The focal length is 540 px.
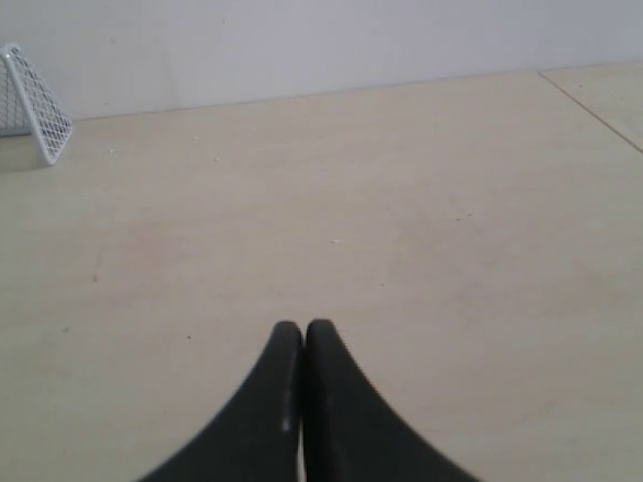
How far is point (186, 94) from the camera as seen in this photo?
2.155 ft

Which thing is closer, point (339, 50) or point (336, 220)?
point (336, 220)

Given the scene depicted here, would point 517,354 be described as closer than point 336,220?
Yes

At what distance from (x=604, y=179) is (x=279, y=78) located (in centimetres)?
37.6

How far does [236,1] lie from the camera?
23.31 inches

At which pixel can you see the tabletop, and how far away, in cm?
(600, 113), 59.4 cm

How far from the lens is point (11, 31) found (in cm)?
58.4

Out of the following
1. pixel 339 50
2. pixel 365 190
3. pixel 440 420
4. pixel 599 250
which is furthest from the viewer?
pixel 339 50

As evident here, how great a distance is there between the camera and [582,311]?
0.364 meters

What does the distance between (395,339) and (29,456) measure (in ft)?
0.724

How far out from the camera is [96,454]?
298 millimetres

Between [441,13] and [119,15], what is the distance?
0.368 m

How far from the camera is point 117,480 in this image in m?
0.286

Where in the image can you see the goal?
[14, 94]

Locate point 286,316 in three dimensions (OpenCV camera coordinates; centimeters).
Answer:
(-2.4, 5.1, 37.3)

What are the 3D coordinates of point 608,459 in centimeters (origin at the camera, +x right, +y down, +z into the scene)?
(14.4, 11.0, 28.3)

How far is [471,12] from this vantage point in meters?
0.636

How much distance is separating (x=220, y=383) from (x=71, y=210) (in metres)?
0.260

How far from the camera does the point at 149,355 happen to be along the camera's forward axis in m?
0.351
